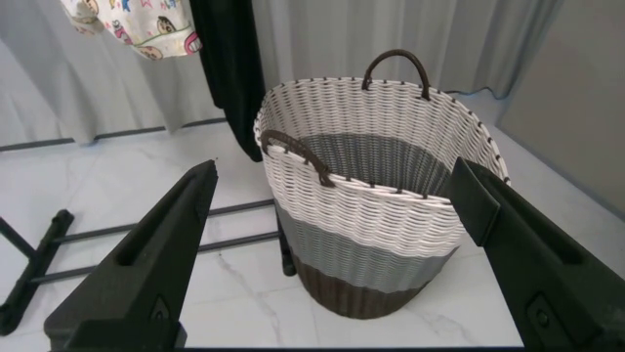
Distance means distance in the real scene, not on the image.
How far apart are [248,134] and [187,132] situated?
883 mm

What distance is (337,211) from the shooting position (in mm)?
521

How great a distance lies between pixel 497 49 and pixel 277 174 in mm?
1320

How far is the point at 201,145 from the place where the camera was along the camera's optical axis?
1.38m

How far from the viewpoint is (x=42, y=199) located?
45.34 inches

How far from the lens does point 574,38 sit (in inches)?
40.76

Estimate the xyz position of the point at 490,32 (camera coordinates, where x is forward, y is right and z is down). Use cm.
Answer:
(134.0, 76.8, -61.5)

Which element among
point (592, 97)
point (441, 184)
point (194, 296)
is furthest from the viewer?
point (592, 97)

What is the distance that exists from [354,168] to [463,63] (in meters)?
0.97

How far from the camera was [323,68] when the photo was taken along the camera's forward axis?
139.0cm

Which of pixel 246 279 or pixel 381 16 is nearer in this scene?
pixel 246 279

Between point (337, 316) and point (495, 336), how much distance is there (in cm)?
36.2

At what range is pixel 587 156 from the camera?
1.02 m

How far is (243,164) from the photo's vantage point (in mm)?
1266

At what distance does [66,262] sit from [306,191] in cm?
86.7

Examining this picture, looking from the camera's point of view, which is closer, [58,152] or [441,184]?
[441,184]

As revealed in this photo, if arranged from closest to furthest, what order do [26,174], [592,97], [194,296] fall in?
[194,296], [592,97], [26,174]

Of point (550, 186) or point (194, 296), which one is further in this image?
point (550, 186)

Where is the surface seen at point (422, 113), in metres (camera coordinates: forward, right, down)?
(0.679, 0.240, -0.135)

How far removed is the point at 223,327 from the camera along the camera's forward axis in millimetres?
783

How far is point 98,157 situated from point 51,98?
0.29 m

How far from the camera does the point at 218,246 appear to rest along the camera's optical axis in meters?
0.96

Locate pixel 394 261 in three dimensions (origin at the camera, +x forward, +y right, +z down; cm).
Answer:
(55.7, 14.7, 14.9)
